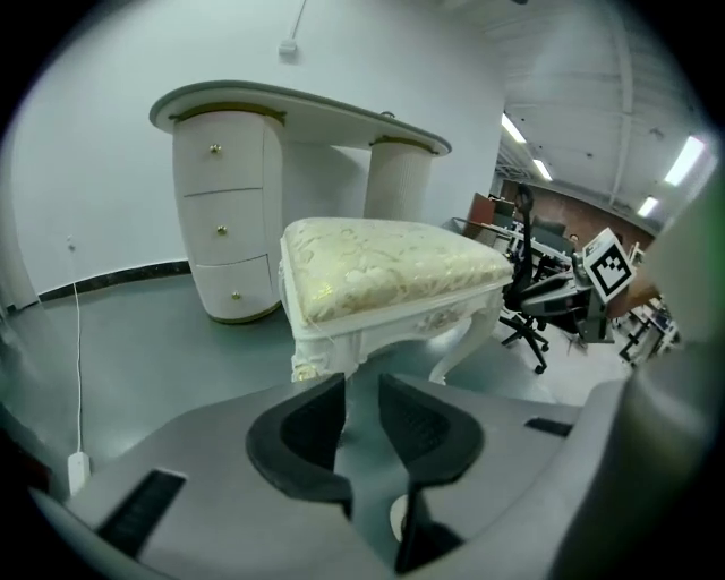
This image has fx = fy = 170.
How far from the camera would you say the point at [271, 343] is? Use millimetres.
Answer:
558 mm
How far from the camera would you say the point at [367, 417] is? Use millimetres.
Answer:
405 mm
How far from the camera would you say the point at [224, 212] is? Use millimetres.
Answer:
328 mm
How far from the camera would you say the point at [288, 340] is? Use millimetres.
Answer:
582 mm
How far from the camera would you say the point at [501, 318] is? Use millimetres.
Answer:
1150 mm
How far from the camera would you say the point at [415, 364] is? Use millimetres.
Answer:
568 mm
